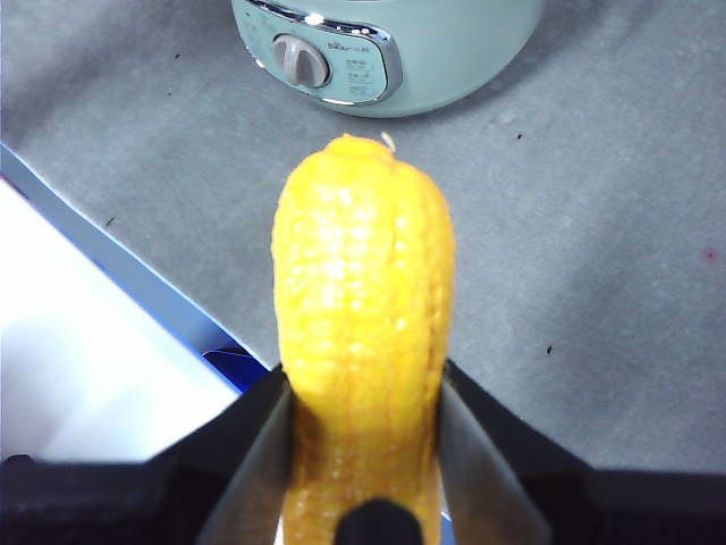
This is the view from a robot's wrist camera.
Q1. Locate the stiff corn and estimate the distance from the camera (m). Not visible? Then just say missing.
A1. (363, 342), 0.10 m

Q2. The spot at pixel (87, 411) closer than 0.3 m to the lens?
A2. nope

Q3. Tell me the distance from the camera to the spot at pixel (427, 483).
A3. It's roughly 0.12 m from the lens.

